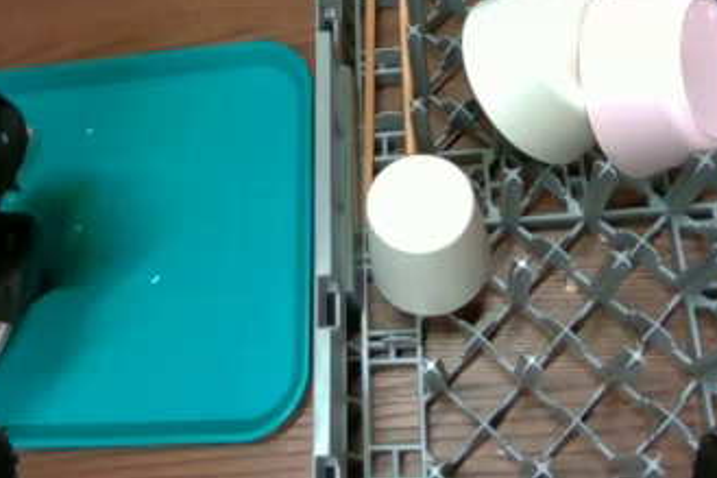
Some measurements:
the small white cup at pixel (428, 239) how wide I'd put it at 6.3 cm.
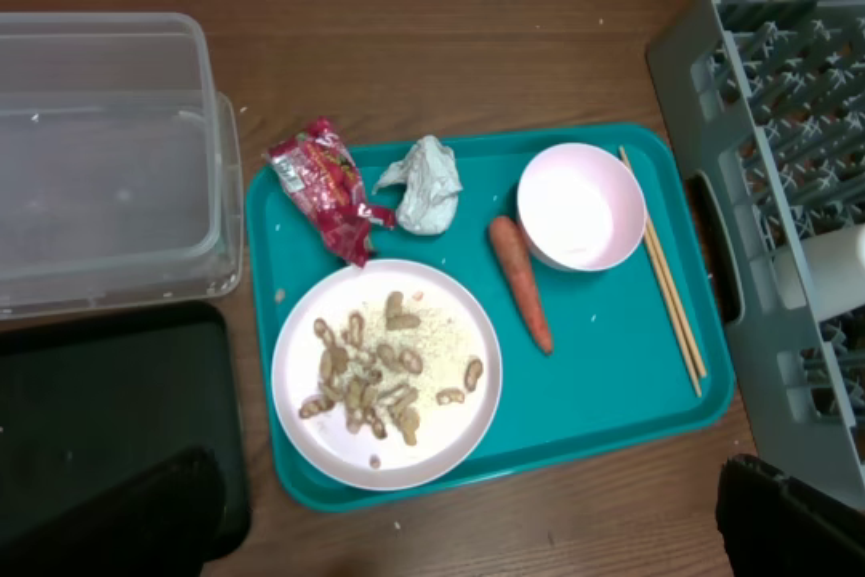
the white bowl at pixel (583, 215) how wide I'd put it at 11.7 cm.
